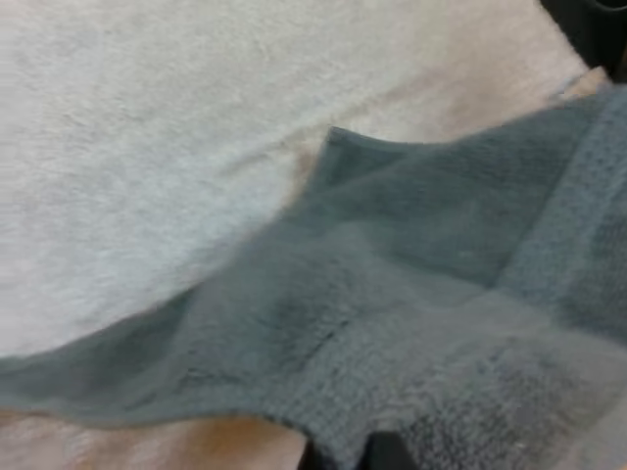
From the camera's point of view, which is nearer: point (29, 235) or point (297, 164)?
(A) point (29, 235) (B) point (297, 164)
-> (A)
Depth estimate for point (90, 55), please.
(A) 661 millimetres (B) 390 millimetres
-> (B)
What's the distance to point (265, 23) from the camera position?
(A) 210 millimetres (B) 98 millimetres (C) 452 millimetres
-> (C)
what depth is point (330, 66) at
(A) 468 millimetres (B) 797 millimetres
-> (A)
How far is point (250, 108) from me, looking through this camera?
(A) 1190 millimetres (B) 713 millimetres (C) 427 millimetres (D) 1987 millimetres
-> (C)
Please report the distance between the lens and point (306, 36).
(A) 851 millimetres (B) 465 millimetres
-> (B)
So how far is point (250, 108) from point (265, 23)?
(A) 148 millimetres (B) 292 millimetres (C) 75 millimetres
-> (C)
